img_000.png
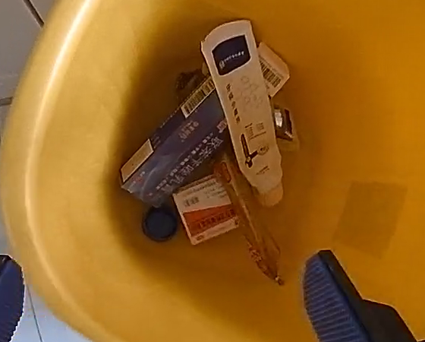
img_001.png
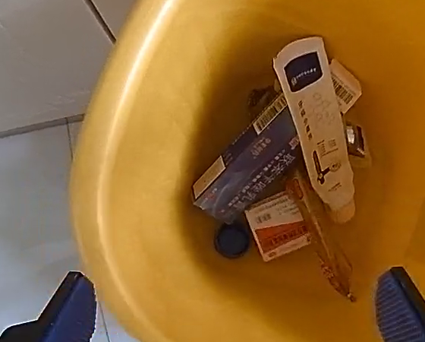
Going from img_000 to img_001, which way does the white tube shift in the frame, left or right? right
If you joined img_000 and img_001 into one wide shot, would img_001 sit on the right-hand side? no
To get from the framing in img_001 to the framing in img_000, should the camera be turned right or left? right
